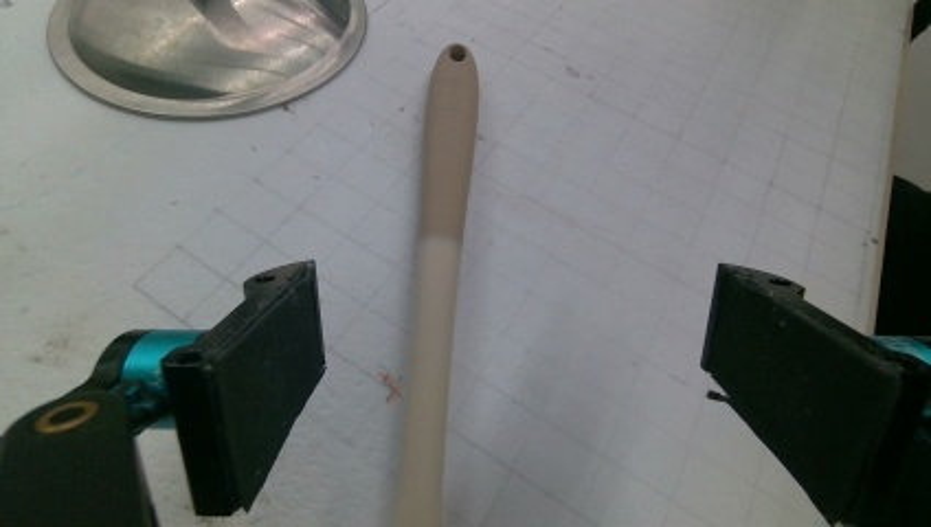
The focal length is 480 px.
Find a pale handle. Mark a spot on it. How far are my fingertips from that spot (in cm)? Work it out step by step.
Where the fingertips would meet: at (506, 295), depth ≈ 11.4 cm
Pale handle: at (451, 124), depth ≈ 20.2 cm
Forward = object depth - fingertip depth = 20.2 - 11.4 = 8.8 cm
Right of the fingertips ≈ -1.6 cm
Down from the fingertips ≈ -6.6 cm
Straight-line distance = sqrt(forward^2 + right^2 + down^2) = sqrt(8.8^2 + (-1.6)^2 + (-6.6)^2) = 11.1 cm
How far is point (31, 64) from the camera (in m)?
0.21
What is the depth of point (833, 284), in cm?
20.0
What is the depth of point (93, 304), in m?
0.16
